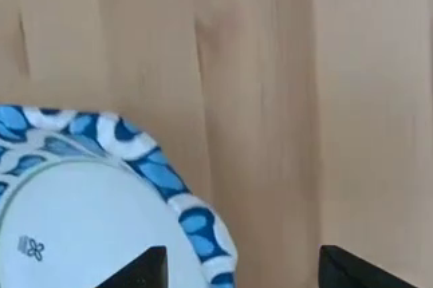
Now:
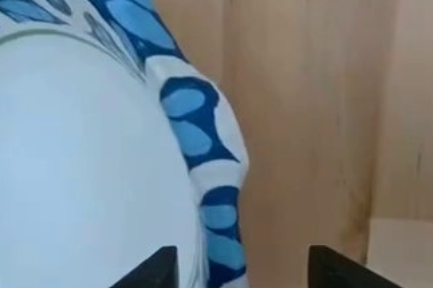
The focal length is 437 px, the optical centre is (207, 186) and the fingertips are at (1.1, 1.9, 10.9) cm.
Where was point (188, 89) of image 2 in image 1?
[196, 216]
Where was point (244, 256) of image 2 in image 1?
out of view
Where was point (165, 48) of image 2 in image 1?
[179, 189]
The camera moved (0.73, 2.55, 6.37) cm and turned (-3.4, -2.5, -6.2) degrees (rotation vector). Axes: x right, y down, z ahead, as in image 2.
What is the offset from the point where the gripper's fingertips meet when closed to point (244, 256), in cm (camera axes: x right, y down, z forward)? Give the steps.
In image 1: out of view, so can't triangulate
Depth by eye ≈ 9.6 cm
Right of the camera = (x - centre x) × depth / focal length = (244 - 207) × 9.6 / 437 = 0.8 cm
Down from the camera = (y - centre y) × depth / focal length = (256 - 186) × 9.6 / 437 = 1.5 cm
From the fingertips = (right, down, depth) - fingertips = (0.8, 1.5, 9.6) - (1.1, 1.9, 10.9) = (-0.3, -0.4, -1.3) cm
Is that point where the fingertips would close? yes
